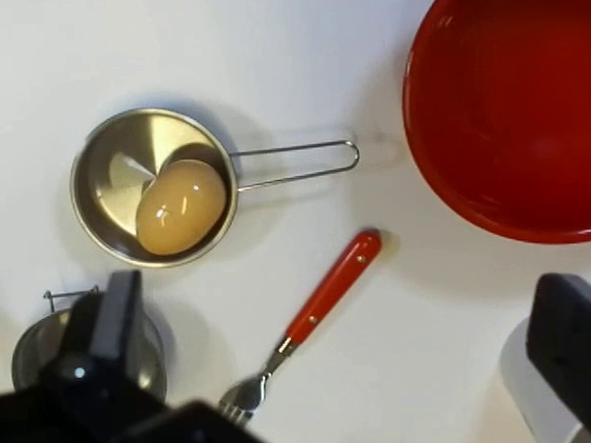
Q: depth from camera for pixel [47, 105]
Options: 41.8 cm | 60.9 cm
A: 41.8 cm
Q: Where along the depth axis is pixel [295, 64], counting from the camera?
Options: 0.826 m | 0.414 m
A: 0.414 m
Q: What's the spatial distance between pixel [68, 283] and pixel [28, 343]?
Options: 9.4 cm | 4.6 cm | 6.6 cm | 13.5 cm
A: 4.6 cm
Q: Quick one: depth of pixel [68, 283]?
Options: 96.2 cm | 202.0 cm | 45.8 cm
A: 45.8 cm
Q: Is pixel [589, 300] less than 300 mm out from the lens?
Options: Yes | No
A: Yes
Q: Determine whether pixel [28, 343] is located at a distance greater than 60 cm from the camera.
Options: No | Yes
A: No
